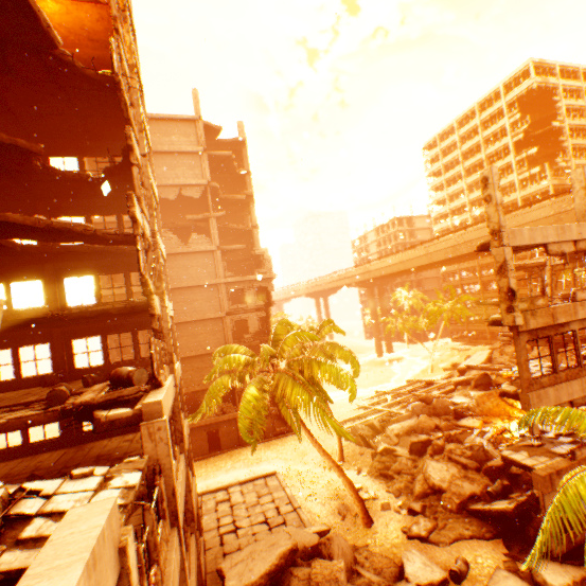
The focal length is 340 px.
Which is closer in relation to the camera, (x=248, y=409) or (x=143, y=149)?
(x=143, y=149)

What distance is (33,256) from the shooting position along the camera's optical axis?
15.3m

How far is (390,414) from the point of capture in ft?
103

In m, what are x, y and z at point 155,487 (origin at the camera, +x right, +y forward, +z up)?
(-3.10, 7.70, -4.41)

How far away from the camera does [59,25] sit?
14589 mm

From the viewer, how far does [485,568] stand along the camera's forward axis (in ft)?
42.3

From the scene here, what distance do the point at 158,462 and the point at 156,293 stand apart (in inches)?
267

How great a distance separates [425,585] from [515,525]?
230 inches

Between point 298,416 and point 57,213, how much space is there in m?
15.4

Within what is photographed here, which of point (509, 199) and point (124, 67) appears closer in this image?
point (124, 67)

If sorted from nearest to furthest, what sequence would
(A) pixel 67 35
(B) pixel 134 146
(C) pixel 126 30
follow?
1. (B) pixel 134 146
2. (C) pixel 126 30
3. (A) pixel 67 35

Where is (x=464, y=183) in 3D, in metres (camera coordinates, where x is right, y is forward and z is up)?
(31.70, 61.56, 20.06)

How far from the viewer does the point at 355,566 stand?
1311cm

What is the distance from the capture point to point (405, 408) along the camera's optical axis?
30.8 m

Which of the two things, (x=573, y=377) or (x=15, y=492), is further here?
(x=573, y=377)

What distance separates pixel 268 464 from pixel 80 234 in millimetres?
22115

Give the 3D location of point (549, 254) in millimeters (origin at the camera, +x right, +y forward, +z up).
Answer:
(10261, 13130, 1517)

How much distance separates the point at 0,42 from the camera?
37.9 feet

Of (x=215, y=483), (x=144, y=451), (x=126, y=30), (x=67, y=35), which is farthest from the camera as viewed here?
(x=215, y=483)

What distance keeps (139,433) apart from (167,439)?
9.82 meters

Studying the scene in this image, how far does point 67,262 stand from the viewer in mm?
16894

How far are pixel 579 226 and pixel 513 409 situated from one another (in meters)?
17.4

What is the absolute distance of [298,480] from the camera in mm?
22348
